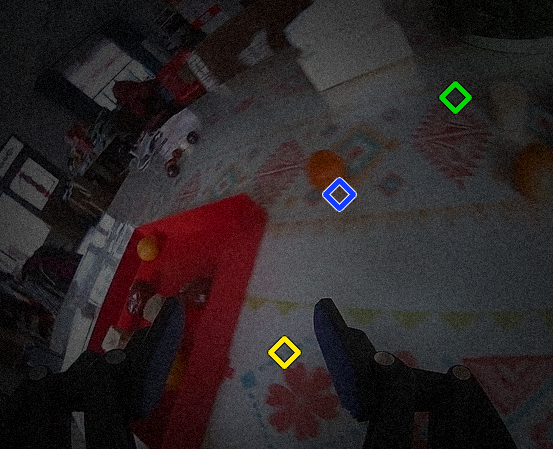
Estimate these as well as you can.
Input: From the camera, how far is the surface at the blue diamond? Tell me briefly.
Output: 23.1 cm from the camera.
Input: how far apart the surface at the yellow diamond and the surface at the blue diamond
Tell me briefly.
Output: ~13.4 cm
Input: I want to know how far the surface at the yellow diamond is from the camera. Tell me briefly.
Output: The camera is 17.9 cm from the surface at the yellow diamond.
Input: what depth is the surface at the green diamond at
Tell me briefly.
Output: Approximately 20.3 cm.
